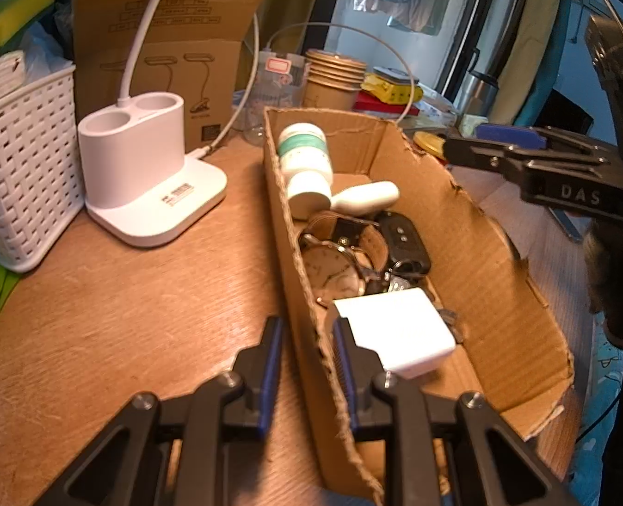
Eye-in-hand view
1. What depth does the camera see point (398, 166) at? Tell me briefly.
Roughly 24.0 cm.
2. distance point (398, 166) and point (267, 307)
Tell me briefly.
It's about 17.1 cm.
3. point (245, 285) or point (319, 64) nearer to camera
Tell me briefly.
That would be point (245, 285).
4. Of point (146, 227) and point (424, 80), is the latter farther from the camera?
yes
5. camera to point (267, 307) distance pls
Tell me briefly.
Point (267, 307) sits about 16.1 cm away.
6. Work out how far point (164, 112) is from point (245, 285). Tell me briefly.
It comes to 13.7 cm.
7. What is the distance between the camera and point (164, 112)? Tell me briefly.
That's 16.5 cm.
